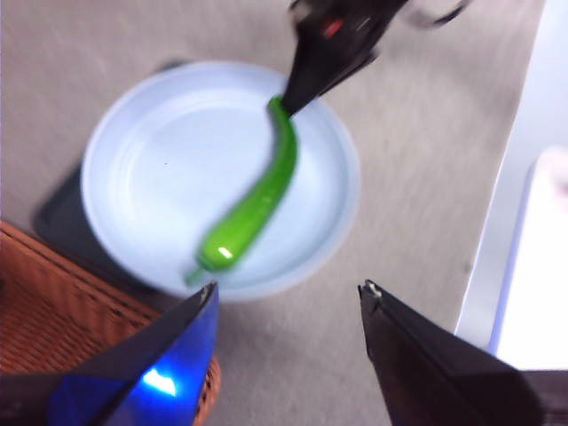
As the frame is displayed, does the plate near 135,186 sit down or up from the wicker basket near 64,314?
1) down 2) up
2
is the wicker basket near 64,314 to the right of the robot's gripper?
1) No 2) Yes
1
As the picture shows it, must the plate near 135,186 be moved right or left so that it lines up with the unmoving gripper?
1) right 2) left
1
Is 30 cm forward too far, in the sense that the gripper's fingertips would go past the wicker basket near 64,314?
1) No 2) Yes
2
